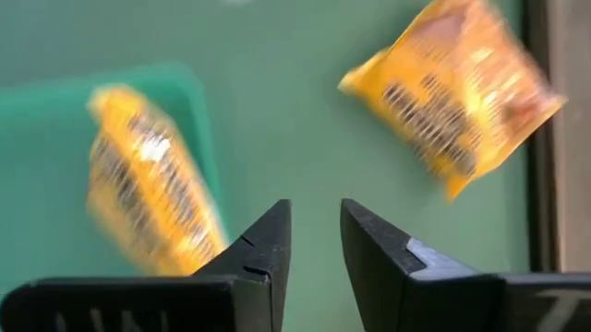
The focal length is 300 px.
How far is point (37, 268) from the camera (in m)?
0.250
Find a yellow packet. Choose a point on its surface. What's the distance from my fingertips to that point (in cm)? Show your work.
Where the fingertips would meet: at (321, 217), depth ≈ 10.9 cm
Yellow packet: at (454, 87), depth ≈ 23.2 cm
Forward = object depth - fingertip depth = 23.2 - 10.9 = 12.3 cm
Right of the fingertips ≈ 11.6 cm
Down from the fingertips ≈ -8.0 cm
Distance = sqrt(forward^2 + right^2 + down^2) = sqrt(12.3^2 + 11.6^2 + (-8.0)^2) = 18.7 cm
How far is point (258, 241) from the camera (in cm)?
7.3
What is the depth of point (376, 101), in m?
0.244
